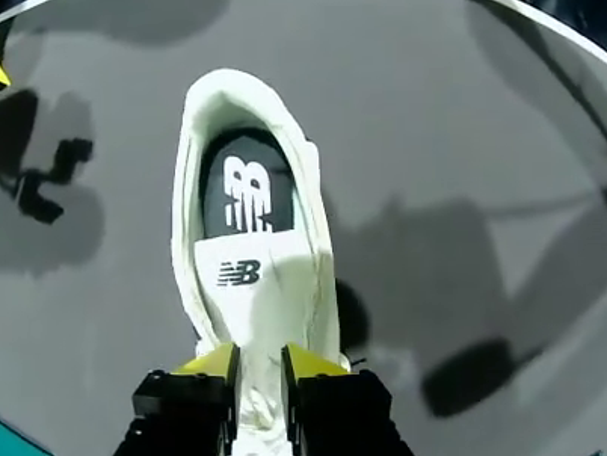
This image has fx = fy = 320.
1. Range to point x=342, y=334? In inches, please. Just the number.
9.4
2. Range to point x=542, y=280? In inches, please. Just the number.
9.7
3. Range to point x=89, y=100? In inches, please. Just the number.
10.0
4. Range to point x=497, y=126? In inches, please. Just the number.
10.3
